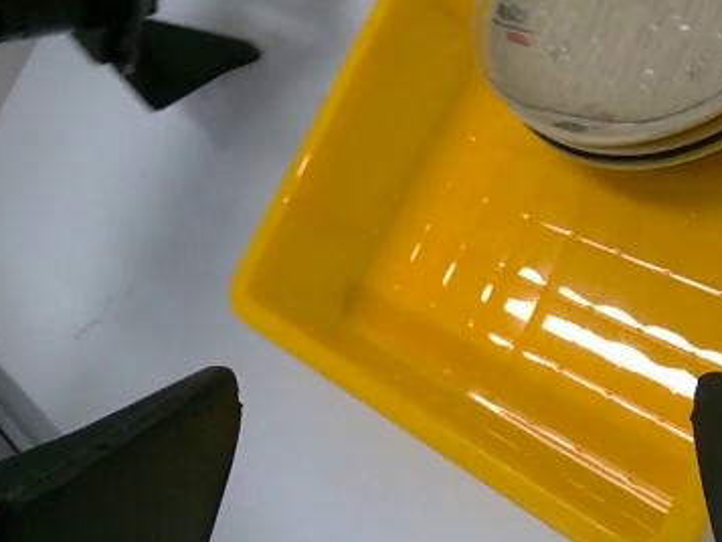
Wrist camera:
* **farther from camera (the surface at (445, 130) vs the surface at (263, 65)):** surface at (263, 65)
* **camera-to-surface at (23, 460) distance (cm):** 10.5
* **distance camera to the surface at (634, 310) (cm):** 32.4
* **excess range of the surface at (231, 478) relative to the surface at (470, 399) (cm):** 8.5
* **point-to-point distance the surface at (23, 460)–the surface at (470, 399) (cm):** 27.1
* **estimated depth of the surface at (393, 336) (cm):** 40.1
